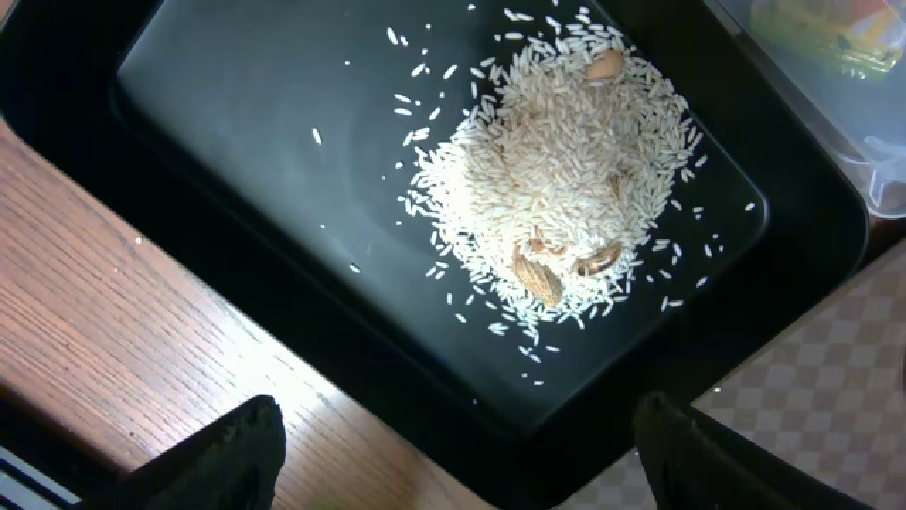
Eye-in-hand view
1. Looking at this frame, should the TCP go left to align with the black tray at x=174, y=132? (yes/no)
yes
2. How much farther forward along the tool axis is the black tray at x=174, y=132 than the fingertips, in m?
About 0.125 metres along the axis.
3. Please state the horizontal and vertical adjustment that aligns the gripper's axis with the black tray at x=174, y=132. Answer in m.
The gripper should go 0.119 metres left and 0.034 metres up.
